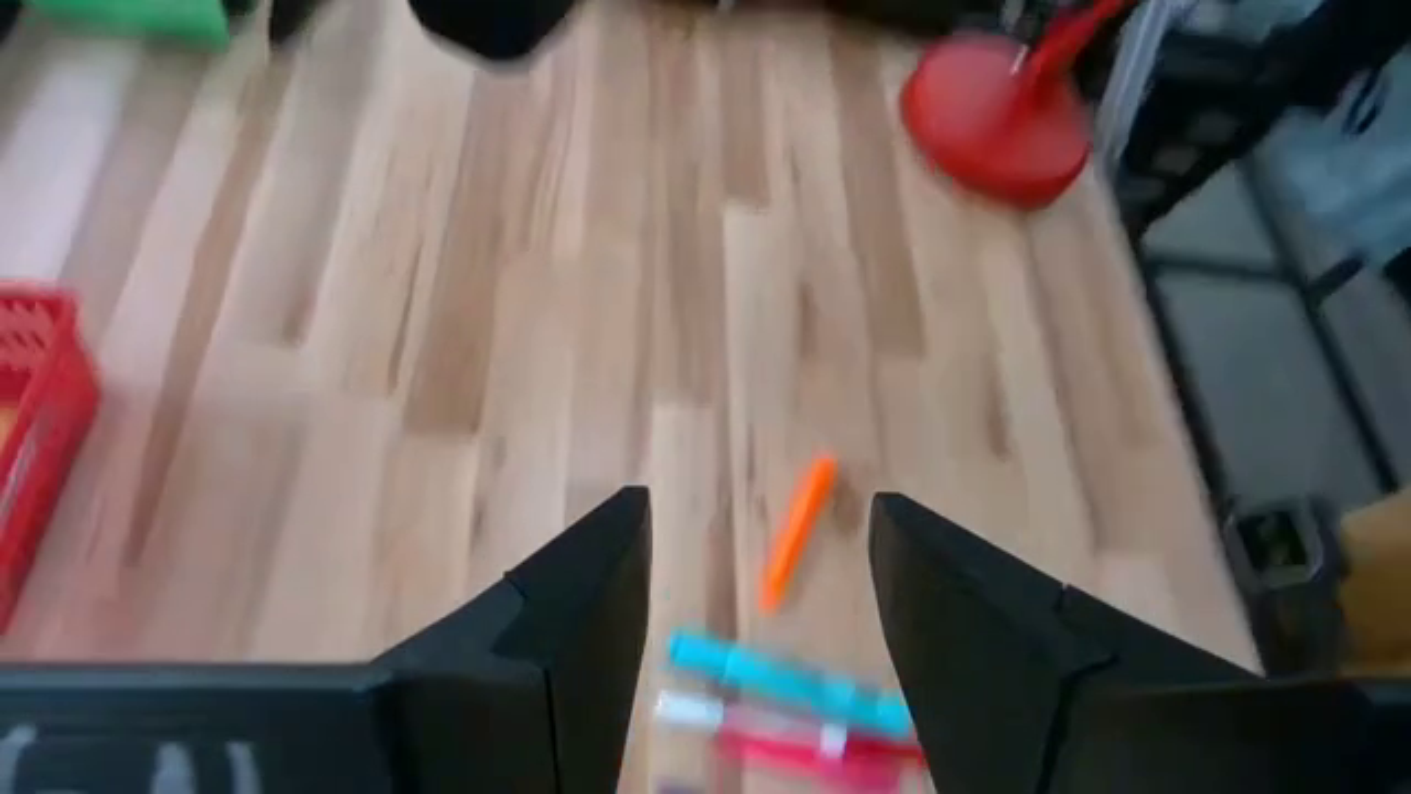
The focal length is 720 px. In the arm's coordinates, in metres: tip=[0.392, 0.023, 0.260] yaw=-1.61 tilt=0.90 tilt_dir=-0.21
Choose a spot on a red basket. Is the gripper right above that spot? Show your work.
Red basket: pixel (47, 367)
Going straight down, the gripper lands at: (620, 723)
Offset right in the image ≈ -0.245 m
Offset up in the image ≈ 0.117 m
Image right, in the arm's axes = (cos(yaw), sin(yaw)) = (cos(-1.61), sin(-1.61)) = (-0.039, -0.999)
Image up, in the arm's axes = (-sin(yaw), cos(yaw)) = (0.999, -0.039)
Move = offset right · image right + offset up · image up = -0.245 · (-0.039, -0.999) + 0.117 · (0.999, -0.039) = (0.126, 0.240) m
New position = tip + move = (0.392, 0.023) + (0.126, 0.240) = (0.518, 0.263) m
Distance to move = √(0.126² + 0.240²) = 0.271 m
Lined up (within 0.02 m)? 0.271 ≥ 0.02, so no
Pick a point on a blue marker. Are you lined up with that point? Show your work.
Blue marker: pixel (825, 693)
Going straight down, the gripper lands at: (620, 723)
Offset right in the image ≈ 0.095 m
Offset up in the image ≈ 0.014 m
Image right, in the arm's axes = (cos(yaw), sin(yaw)) = (cos(-1.61), sin(-1.61)) = (-0.039, -0.999)
Image up, in the arm's axes = (-sin(yaw), cos(yaw)) = (0.999, -0.039)
Move = offset right · image right + offset up · image up = 0.095 · (-0.039, -0.999) + 0.014 · (0.999, -0.039) = (0.010, -0.095) m
New position = tip + move = (0.392, 0.023) + (0.010, -0.095) = (0.402, -0.072) m
Distance to move = √(0.010² + (-0.095)²) = 0.096 m
Lined up (within 0.02 m)? 0.096 ≥ 0.02, so no
